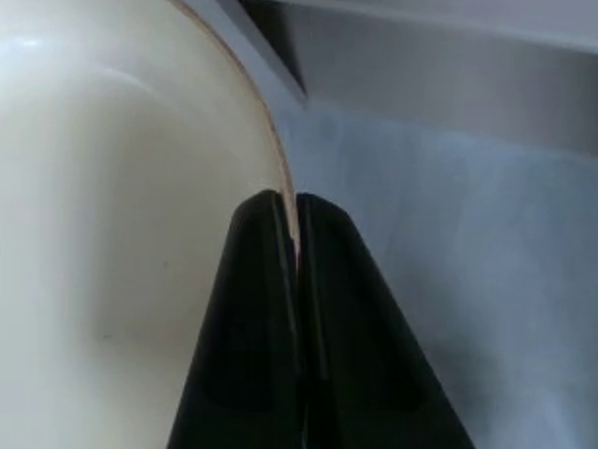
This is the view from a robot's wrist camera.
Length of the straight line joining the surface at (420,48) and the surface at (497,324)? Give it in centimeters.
34.8cm
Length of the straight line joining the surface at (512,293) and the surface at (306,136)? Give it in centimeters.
33.3cm
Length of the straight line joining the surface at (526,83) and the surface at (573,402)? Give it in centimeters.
37.9cm
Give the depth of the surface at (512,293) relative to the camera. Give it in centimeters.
81.4cm
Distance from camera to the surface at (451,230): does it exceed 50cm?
yes
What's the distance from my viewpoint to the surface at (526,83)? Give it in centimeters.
72.2cm
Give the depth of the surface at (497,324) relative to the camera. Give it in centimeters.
81.5cm
